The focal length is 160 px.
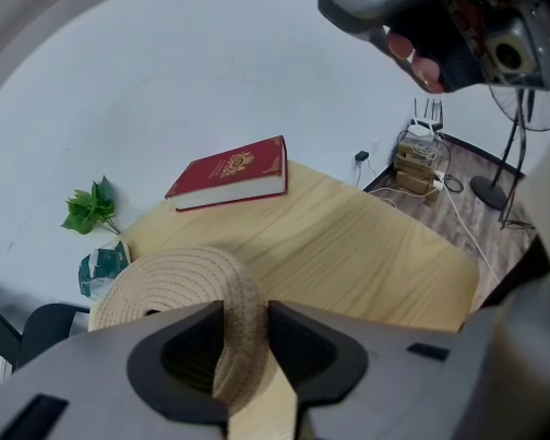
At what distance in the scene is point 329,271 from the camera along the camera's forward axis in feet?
0.656

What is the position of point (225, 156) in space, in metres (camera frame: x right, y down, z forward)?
(-0.126, -0.167, 0.401)

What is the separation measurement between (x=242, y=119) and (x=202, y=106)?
13.4cm

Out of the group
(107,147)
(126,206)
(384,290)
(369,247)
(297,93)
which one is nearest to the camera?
(384,290)

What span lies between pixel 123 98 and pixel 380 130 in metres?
1.354

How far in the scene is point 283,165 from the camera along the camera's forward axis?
0.303 metres

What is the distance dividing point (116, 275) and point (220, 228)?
22.0 centimetres

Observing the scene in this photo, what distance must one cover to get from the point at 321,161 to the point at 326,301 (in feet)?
2.412

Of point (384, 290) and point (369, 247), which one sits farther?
point (369, 247)

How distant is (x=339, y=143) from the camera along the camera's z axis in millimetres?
802

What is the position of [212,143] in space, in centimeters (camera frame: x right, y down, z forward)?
(-18.7, -23.8, 45.5)

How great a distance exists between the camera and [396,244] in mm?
200

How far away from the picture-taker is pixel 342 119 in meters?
0.727

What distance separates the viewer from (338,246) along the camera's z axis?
22.0 cm

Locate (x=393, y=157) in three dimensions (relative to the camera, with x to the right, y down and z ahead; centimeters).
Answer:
(108.5, -55.3, 132.7)

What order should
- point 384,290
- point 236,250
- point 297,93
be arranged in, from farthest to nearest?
point 297,93 → point 236,250 → point 384,290

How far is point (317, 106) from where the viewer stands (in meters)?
0.608

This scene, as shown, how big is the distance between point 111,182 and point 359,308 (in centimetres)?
60.6

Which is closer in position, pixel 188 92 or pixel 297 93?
pixel 188 92

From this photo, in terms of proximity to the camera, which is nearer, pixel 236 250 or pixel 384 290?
pixel 384 290

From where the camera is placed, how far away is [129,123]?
11.36 inches

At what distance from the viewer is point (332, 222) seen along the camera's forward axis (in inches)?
9.75

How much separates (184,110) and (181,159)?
0.468ft
